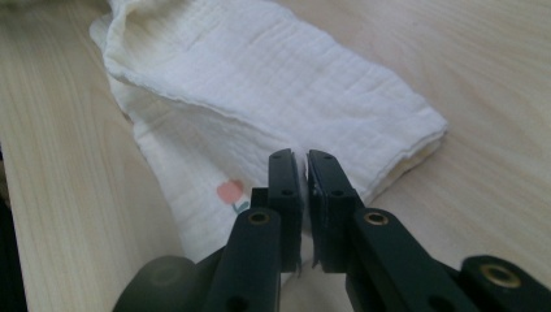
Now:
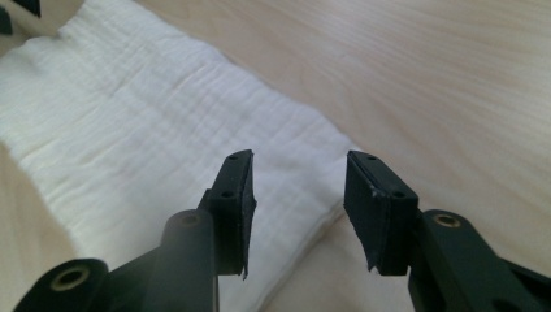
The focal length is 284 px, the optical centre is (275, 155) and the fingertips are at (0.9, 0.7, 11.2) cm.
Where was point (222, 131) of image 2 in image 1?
[297, 83]
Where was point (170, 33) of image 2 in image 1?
out of view
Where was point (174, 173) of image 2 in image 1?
[249, 117]
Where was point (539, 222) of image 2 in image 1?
out of view
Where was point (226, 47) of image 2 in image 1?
[299, 9]
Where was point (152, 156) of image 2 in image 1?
[228, 103]
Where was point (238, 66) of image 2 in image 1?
[313, 25]
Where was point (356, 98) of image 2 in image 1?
[429, 64]
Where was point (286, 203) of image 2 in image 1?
[362, 142]
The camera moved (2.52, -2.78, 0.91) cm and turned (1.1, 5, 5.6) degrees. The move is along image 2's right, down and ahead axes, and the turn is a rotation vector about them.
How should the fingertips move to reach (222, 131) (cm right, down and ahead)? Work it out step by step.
In image 1: (297, 83)
Lens distortion: small
Corrected for the turn = (297, 83) rotated by (-1.1, -5, -5.6) degrees = (265, 88)
Parallax in x = 265 - 222 = 43 px
Pixels from centre = 265 - 275 = -10 px
Depth = (focal length × move right - pixels from centre × move ahead) / parallax = (284 × 2.52 - (-10) × 0.91) / 43 = (715.68 - (-9.1)) / 43 = 724.78 / 43 = 16.9 cm
Right of the camera = (x - centre x) × depth / focal length = (222 - 275) × 16.9 / 284 = -3.2 cm
Down from the camera = (y - centre y) × depth / focal length = (131 - 155) × 16.9 / 284 = -1.4 cm
Offset = (right, down, depth) - fingertips = (-3.2, -1.4, 16.9) - (0.9, 0.7, 11.2) = (-4.1, -2.1, 5.7) cm
Would closing now pinch that exact spot? no
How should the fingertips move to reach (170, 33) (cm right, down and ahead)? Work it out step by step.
In image 1: out of view, so can't triangulate
Depth ≈ 23.1 cm
Right of the camera ≈ -8.6 cm
Down from the camera ≈ -10.1 cm
Offset = (right, down, depth) - fingertips = (-8.6, -10.1, 23.1) - (0.9, 0.7, 11.2) = (-9.5, -10.8, 11.9) cm
Would closing now pinch that exact spot? no
